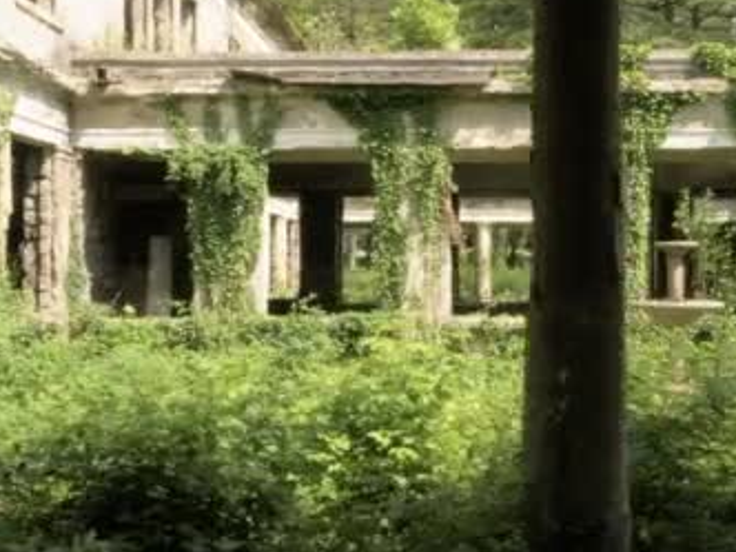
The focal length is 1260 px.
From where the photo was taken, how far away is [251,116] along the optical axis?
687 inches

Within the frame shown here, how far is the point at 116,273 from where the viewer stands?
2099cm

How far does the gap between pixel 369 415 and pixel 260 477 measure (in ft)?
6.44

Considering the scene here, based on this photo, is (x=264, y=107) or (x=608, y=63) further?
(x=264, y=107)

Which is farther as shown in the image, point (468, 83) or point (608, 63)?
point (468, 83)

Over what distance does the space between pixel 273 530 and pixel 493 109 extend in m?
11.9

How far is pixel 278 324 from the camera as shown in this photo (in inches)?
668

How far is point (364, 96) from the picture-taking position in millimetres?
17206

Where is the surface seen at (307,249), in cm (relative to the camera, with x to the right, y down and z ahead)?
(-118, -52, 2478)

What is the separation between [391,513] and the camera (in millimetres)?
5576

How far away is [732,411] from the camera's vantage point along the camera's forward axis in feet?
24.7

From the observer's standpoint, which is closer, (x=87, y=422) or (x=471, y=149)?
(x=87, y=422)

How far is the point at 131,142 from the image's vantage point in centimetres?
1774

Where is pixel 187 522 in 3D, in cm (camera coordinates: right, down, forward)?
(-87, 118, 615)

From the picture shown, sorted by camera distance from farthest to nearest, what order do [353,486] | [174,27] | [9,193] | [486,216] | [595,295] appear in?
[486,216], [174,27], [9,193], [353,486], [595,295]

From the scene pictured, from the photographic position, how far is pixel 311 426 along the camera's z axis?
8.10 m

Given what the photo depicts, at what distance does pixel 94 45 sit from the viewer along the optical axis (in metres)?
18.5

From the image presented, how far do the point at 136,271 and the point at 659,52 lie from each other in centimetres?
963

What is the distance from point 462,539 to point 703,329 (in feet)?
39.7

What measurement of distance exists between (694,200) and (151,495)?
1537cm

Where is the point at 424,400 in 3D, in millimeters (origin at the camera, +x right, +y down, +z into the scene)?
(381, 836, 8486)

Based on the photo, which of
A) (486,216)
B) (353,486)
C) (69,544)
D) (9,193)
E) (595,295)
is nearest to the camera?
(595,295)

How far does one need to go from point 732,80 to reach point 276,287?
55.6 ft
